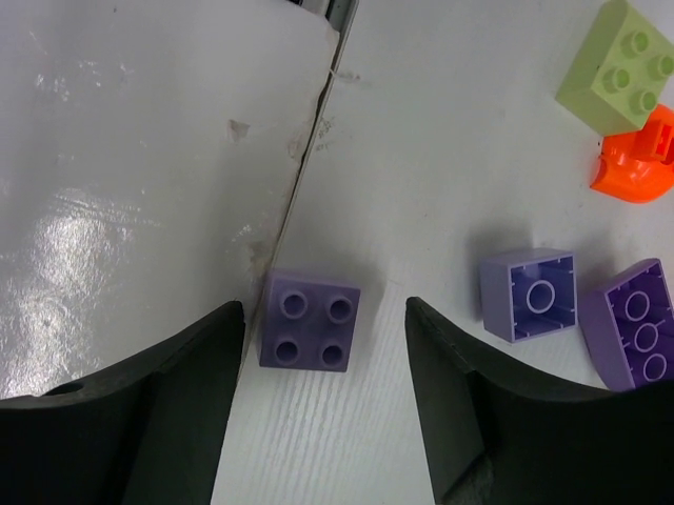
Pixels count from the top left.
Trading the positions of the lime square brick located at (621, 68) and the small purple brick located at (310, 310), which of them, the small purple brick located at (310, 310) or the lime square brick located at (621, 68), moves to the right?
The small purple brick
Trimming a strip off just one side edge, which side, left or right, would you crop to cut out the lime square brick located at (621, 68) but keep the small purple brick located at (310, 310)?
Right
